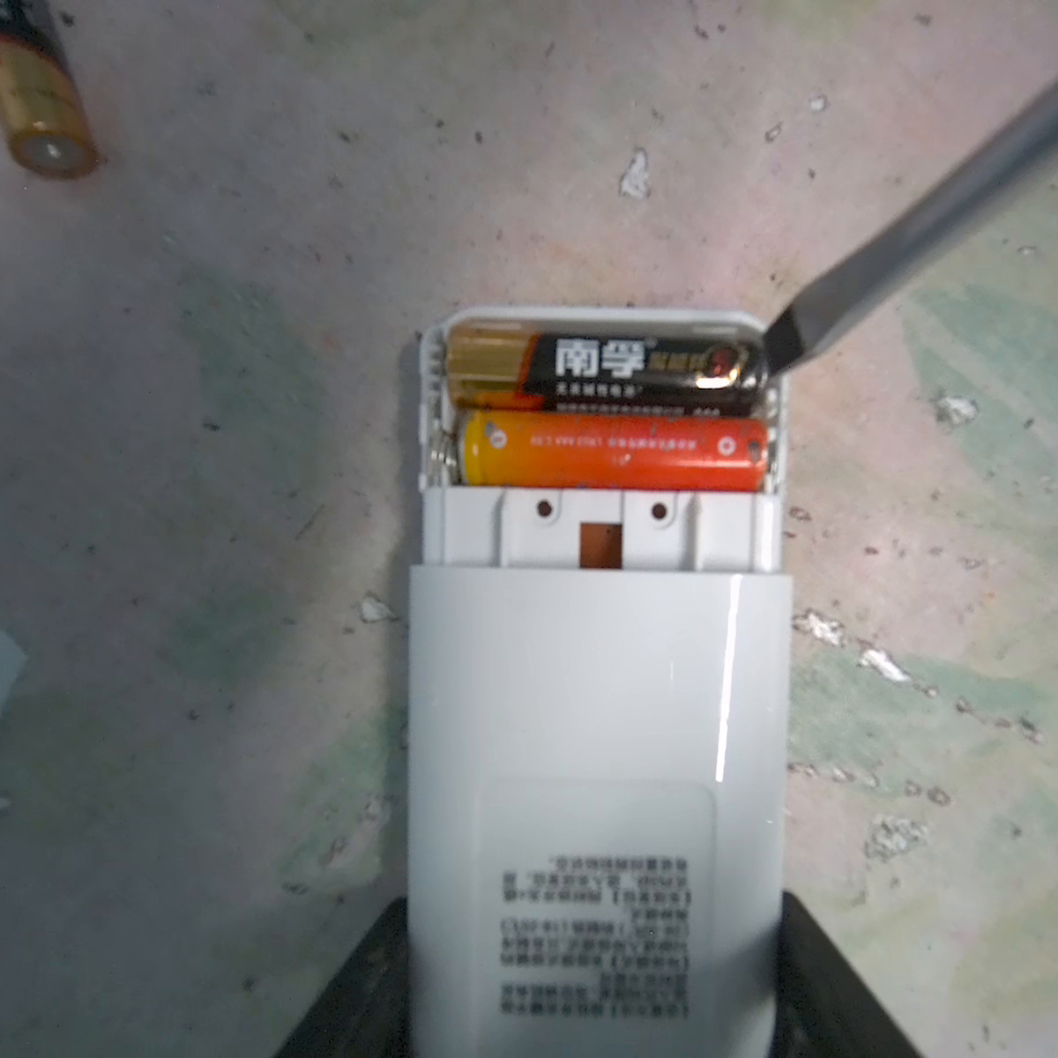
**Looking at this picture, how long is the orange battery near (x=518, y=450)? Use inches. Use a full sentence.**
The longest visible dimension of the orange battery near (x=518, y=450) is 1.7 in.

**What's the range from the camera to the orange battery near (x=518, y=450)? Use inches. Use a full sentence.**
The orange battery near (x=518, y=450) is at a depth of 3.2 in.

**Estimate depth: the black-and-gold battery near (x=13, y=34). Use inches. Use a full sentence.**
From the viewpoint of this photo, the black-and-gold battery near (x=13, y=34) is 3.3 in away.

